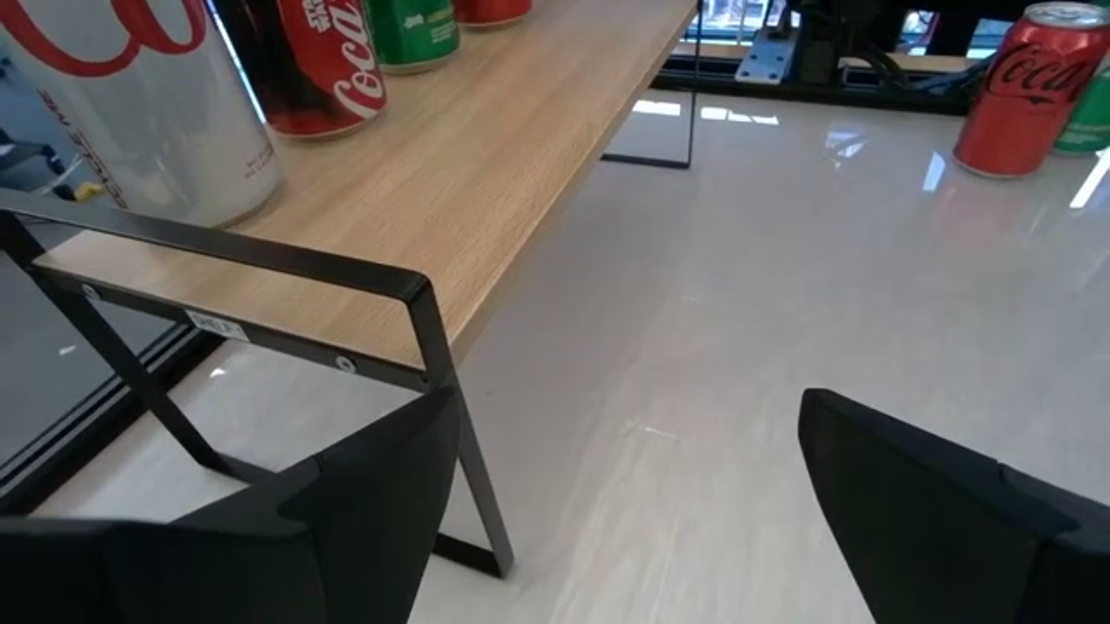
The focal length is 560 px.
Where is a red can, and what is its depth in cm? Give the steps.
Pixel: (1058, 40)
Edge pixels: (992, 65), (1072, 108)
Apparent size = sqrt((1072 - 992)^2 + (108 - 65)^2) = 91 px
Actual size: about 6.5 cm
Depth = focal length * actual size / apparent size = 560 * 6.5 / 91 = 40.0 cm
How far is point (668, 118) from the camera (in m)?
0.597
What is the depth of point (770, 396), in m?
0.330
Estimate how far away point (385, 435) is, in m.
0.083
